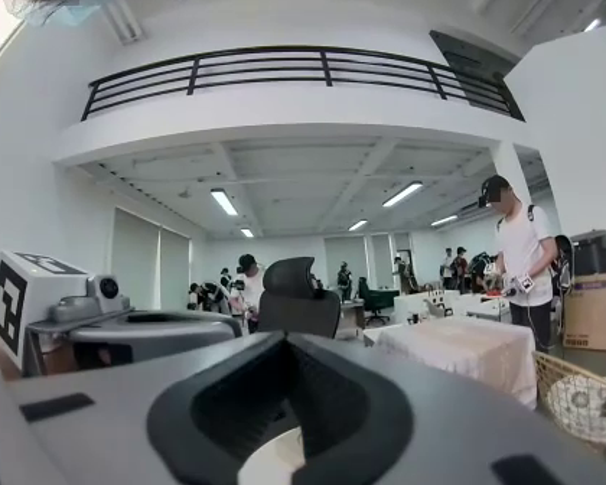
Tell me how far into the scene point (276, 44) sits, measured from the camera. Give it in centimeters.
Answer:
about 214.6 cm
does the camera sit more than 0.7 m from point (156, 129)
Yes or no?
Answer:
yes
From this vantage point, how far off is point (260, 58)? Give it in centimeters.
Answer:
about 204.2 cm
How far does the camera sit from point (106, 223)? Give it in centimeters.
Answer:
about 258.7 cm
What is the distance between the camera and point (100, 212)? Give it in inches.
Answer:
about 96.2 in
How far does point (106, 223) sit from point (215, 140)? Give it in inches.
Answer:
about 93.8 in
